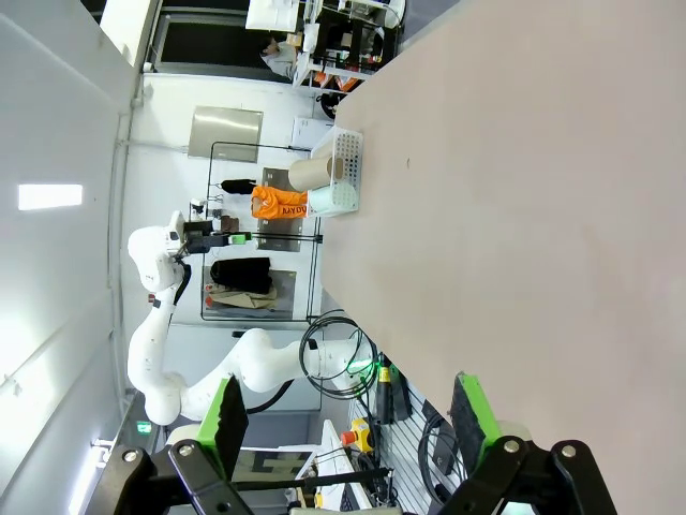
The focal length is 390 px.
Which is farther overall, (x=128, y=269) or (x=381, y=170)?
(x=128, y=269)

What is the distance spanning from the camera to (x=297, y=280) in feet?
14.870

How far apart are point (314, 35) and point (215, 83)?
5.694 ft

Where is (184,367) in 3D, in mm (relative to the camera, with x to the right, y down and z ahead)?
(-1921, 1146, 4302)

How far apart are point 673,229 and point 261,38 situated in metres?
4.657

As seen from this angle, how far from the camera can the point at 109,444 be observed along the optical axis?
312.8 cm

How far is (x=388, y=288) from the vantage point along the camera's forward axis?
728 millimetres

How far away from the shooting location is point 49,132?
1988 millimetres

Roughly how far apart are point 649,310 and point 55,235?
3193 mm

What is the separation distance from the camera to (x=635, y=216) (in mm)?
244

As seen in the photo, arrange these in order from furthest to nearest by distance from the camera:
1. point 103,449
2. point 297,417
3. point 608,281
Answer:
1. point 297,417
2. point 103,449
3. point 608,281

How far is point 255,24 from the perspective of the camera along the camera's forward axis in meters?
2.561

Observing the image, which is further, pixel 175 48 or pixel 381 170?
pixel 175 48

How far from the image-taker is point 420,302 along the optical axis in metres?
0.601

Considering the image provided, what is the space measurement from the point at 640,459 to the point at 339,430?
4.066 metres

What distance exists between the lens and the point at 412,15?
2458 millimetres

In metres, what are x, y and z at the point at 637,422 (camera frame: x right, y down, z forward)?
(0.227, 0.117, 0.225)

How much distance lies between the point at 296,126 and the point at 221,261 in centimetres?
171.1

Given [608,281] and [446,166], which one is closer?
[608,281]

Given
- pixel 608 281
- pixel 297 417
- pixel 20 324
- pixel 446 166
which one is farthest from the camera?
pixel 297 417

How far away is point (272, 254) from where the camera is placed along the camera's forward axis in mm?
4398

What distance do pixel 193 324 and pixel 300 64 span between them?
3.007 metres

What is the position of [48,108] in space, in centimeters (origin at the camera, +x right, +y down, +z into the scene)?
(-197.9, -108.8, 188.6)
